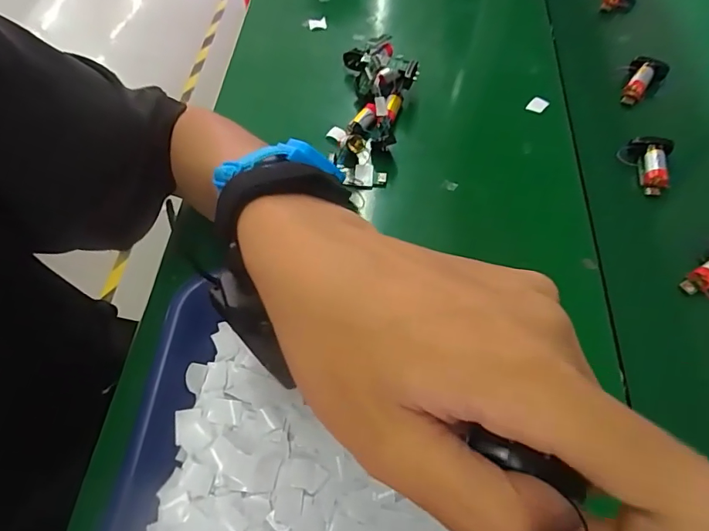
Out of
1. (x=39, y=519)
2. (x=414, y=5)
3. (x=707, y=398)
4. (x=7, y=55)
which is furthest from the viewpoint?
(x=707, y=398)

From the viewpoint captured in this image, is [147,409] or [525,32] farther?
[525,32]

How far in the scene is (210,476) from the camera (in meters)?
0.270

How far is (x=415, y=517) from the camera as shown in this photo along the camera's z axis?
0.257 meters

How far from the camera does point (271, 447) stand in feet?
0.920

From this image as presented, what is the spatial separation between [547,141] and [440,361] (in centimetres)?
35.4

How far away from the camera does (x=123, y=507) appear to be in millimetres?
259

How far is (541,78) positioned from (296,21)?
28.0cm

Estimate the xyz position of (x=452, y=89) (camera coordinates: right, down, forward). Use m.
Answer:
(0.102, -0.184, 0.477)

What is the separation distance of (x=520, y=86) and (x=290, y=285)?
0.405 metres

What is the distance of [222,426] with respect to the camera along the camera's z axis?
11.30 inches

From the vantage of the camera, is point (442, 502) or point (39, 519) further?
point (39, 519)

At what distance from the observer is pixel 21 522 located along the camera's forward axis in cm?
25.0

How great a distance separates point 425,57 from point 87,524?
50.4 centimetres

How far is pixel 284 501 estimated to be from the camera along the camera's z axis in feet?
0.873

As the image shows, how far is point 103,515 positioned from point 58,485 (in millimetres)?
34

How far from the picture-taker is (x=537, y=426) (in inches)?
4.07

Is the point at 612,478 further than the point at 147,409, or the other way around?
the point at 147,409

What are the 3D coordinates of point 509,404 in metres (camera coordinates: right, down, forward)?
(0.036, 0.032, 0.105)

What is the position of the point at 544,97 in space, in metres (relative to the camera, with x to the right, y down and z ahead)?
(0.182, -0.161, 0.439)

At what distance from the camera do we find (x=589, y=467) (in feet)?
0.327

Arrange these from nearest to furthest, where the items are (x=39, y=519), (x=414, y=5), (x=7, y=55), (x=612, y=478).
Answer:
(x=612, y=478), (x=7, y=55), (x=39, y=519), (x=414, y=5)

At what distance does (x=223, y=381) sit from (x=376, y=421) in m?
0.208
